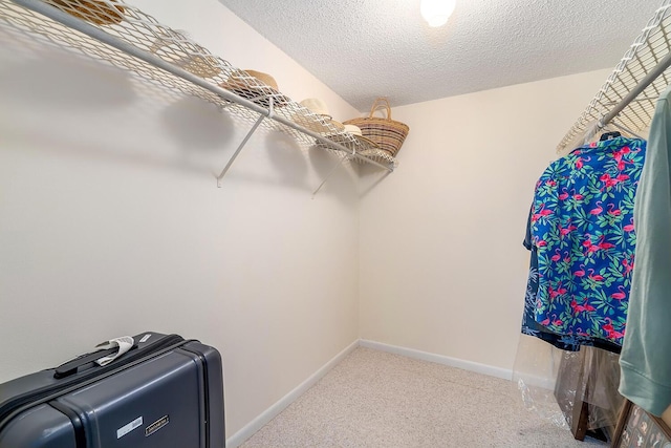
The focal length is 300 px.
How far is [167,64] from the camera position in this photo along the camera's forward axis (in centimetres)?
86

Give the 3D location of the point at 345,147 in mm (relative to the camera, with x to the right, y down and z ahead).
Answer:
(64, -490, 1912)

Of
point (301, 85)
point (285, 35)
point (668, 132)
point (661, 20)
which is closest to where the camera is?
point (668, 132)

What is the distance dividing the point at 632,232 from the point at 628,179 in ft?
0.65

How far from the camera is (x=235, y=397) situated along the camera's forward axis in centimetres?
148

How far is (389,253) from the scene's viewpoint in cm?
255

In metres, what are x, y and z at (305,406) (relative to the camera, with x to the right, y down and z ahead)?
(-0.18, 1.12, 1.83)

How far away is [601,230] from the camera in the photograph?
114cm

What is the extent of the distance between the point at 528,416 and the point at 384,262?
1.35 metres

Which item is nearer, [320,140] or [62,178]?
[62,178]

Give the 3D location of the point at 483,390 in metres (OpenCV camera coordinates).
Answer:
(1.00, 1.12, 2.00)

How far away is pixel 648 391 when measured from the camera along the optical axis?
0.56 m

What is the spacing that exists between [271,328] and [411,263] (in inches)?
50.5

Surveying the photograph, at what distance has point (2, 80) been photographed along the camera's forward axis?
0.79 metres

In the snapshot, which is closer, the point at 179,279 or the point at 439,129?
the point at 179,279

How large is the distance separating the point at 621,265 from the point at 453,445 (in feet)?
3.80

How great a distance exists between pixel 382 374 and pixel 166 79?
7.24ft

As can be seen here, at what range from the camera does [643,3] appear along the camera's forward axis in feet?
4.26

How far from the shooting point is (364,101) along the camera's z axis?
2.40 meters

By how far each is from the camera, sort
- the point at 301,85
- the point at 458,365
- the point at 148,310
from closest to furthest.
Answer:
the point at 148,310, the point at 301,85, the point at 458,365

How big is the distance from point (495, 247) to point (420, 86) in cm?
127

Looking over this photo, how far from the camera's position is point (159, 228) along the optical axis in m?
1.16

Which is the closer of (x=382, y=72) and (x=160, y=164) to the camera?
(x=160, y=164)
